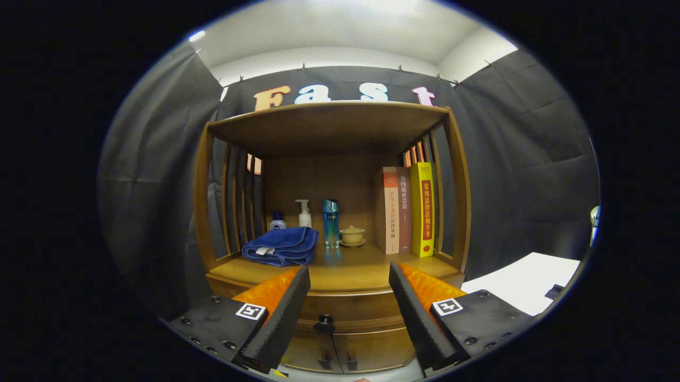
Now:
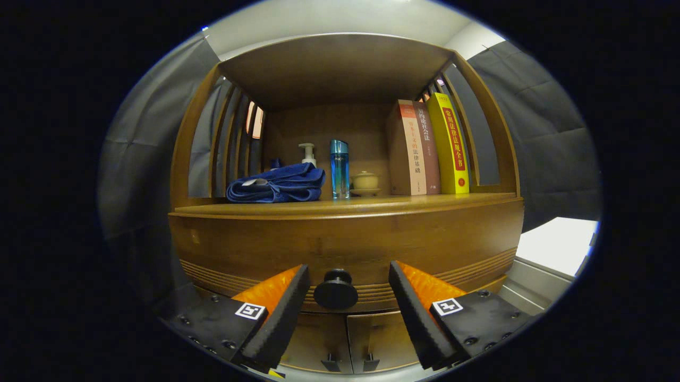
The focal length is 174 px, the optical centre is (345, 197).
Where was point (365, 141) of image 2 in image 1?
[354, 196]
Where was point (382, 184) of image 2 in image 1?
[367, 235]
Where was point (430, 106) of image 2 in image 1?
[412, 174]
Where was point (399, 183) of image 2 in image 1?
[379, 239]
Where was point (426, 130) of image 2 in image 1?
[405, 199]
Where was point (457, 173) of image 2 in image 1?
[423, 242]
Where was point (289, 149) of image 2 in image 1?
[287, 199]
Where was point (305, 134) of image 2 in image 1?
[300, 185]
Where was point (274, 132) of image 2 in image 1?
[273, 183]
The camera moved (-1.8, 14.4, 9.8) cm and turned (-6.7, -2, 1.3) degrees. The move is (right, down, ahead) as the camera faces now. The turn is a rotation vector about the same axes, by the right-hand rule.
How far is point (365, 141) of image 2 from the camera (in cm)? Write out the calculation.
Match in image 1: (354, 196)
Lens distortion: too large to triangulate
Depth ≈ 58.6 cm
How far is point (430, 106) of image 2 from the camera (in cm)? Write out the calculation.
Match in image 1: (412, 174)
Lens distortion: too large to triangulate
Depth ≈ 37.0 cm
